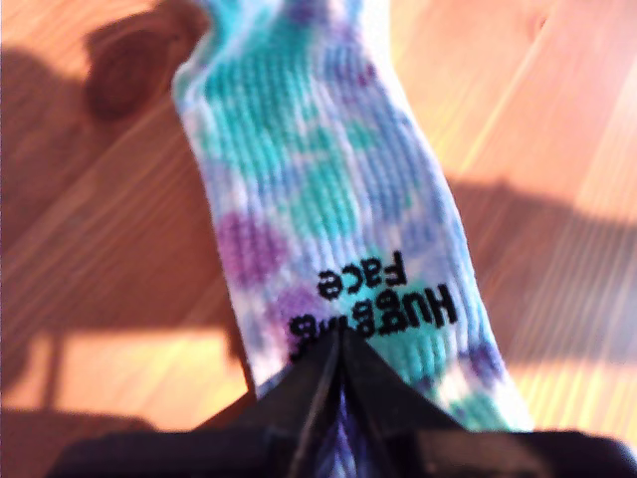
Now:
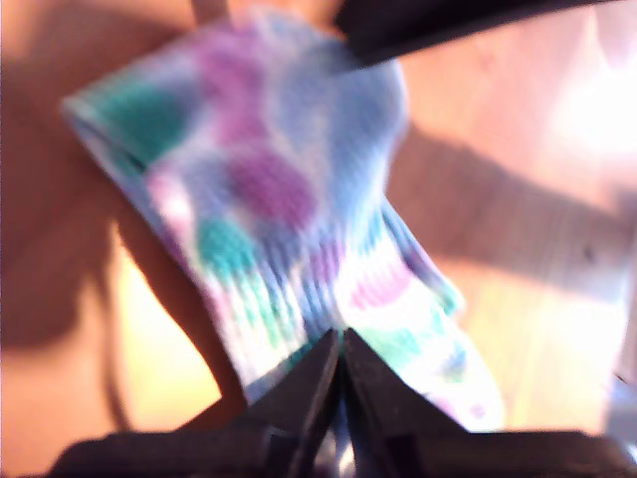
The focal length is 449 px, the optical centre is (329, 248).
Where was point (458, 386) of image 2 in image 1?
hidden
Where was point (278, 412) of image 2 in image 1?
on the gripper
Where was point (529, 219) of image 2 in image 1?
[583, 215]
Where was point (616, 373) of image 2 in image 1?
out of view
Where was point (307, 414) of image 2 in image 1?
on the gripper
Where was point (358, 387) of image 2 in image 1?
on the gripper
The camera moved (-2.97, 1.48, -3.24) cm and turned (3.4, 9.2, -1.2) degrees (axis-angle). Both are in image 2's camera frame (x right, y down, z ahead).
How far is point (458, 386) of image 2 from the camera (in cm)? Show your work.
Match in image 1: hidden, so can't triangulate
Depth ≈ 17.2 cm
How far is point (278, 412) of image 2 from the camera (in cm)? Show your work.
Match in image 1: it moves with the camera, so can't triangulate
Depth ≈ 8.5 cm
